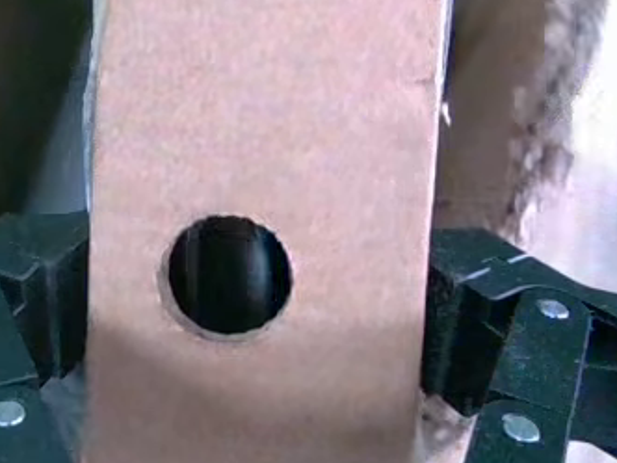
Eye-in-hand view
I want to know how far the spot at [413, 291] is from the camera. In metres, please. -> 0.122 m
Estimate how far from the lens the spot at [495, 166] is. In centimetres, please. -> 32.1 cm
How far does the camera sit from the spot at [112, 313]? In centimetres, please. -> 12.0 cm
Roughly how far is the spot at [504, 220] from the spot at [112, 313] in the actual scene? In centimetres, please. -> 21.2 cm
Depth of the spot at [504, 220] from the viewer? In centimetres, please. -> 30.7 cm
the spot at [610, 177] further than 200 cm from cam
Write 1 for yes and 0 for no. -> 0
